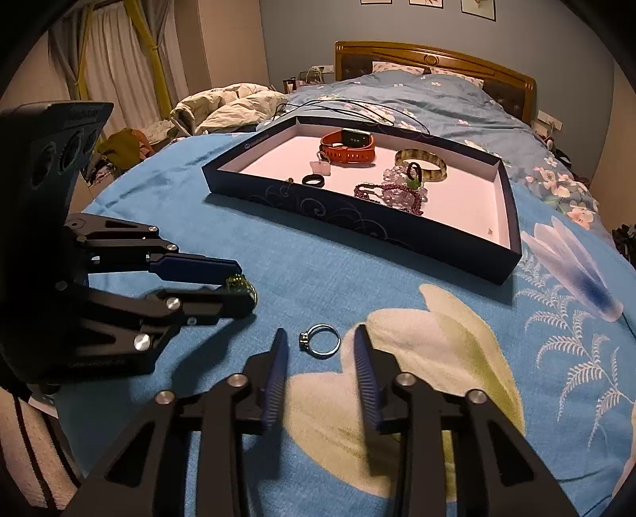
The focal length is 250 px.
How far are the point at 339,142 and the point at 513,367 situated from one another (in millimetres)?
309

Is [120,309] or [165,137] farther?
[165,137]

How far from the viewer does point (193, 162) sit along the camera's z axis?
0.310 m

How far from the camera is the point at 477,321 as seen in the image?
0.410 ft

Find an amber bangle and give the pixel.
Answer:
[421,163]

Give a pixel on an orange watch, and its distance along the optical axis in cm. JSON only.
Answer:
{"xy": [350, 149], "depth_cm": 24.1}

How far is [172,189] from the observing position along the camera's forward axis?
0.863 feet

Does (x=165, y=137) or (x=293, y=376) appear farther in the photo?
(x=165, y=137)

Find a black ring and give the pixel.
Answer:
(313, 181)

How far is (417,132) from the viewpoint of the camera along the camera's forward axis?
25.1cm

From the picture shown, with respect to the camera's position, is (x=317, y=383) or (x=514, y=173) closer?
(x=317, y=383)

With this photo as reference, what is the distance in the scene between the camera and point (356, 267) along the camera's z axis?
0.527 ft

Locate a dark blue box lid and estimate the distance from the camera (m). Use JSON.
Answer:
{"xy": [358, 223], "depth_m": 0.175}

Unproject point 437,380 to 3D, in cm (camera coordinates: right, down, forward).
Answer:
(6.1, 5.4, 10.7)

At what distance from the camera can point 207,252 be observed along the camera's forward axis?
0.595ft

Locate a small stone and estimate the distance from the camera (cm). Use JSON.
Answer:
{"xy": [320, 342], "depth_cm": 12.8}

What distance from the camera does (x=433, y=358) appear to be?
4.52 inches

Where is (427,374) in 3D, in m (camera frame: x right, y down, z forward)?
(0.055, 0.051, 0.110)

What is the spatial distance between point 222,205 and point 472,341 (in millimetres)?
241

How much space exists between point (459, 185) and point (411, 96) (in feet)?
3.178

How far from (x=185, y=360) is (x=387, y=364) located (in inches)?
4.41

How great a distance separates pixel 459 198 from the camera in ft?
0.676
